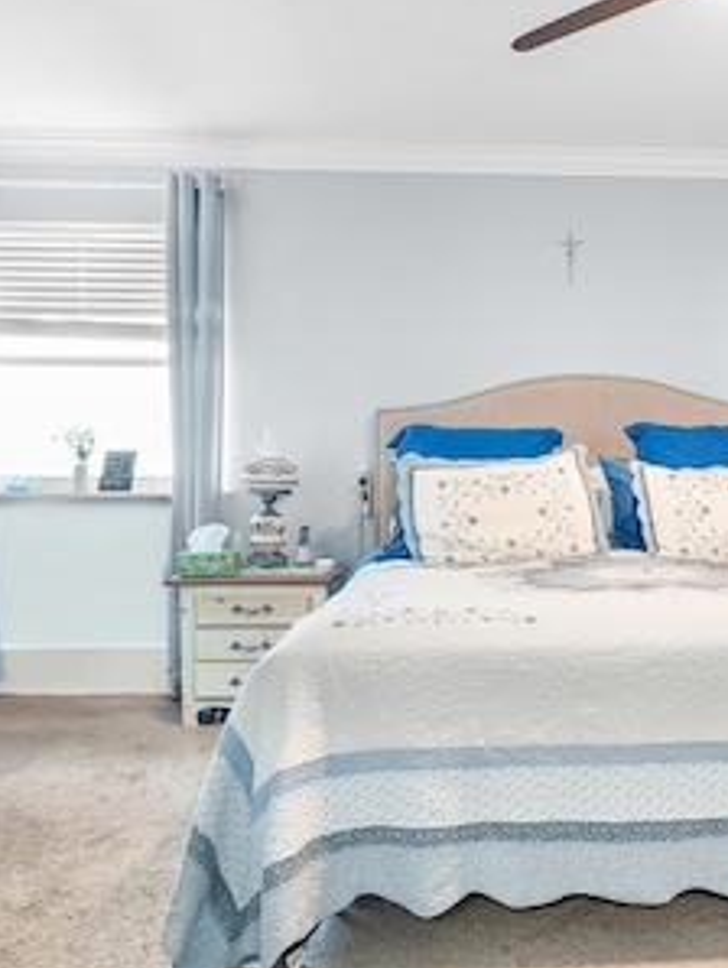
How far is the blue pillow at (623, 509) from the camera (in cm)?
375.1
